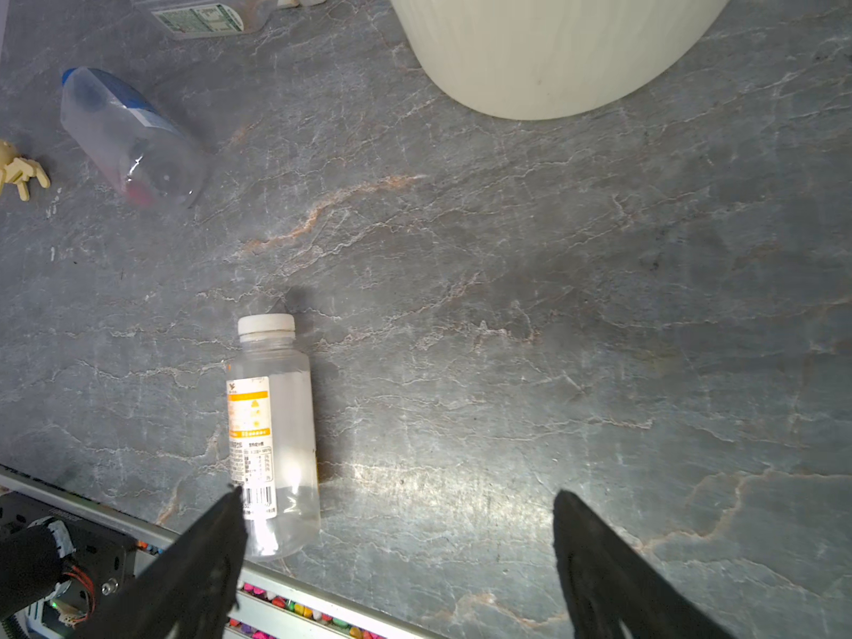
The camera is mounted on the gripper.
To line the gripper up with the white-capped bottle seen at (x=273, y=462), it needs to move 8.0 centimetres to the left.
The white cap seen at (x=277, y=322) lies roughly 18.8 centimetres from the fingertips.
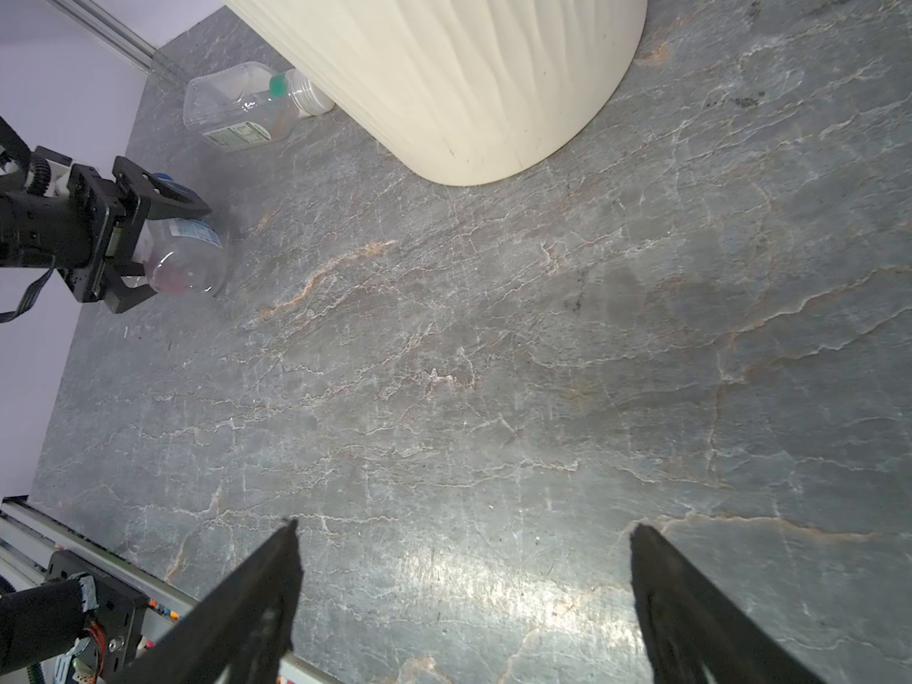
To line the gripper up with the white cap seen at (x=312, y=101), it needs to move 14.6 centimetres to the left.
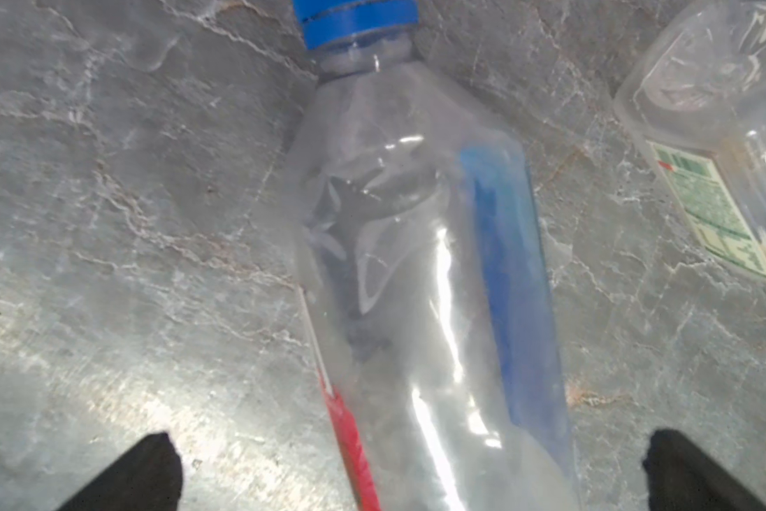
To line the gripper up with the bottle seen at (x=414, y=222), it needs to move 0.4 centimetres to the right.
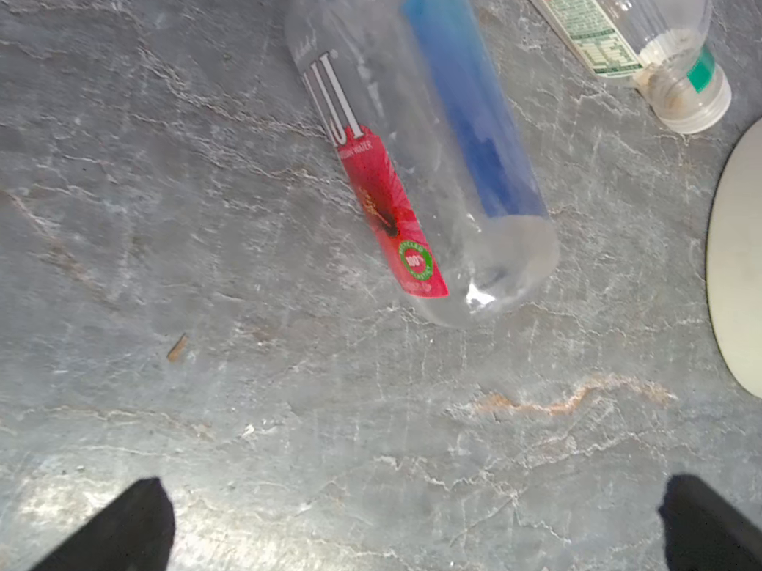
To line the gripper up with the green-white label seen at (x=604, y=49), it needs to move 10.8 centimetres to the right.
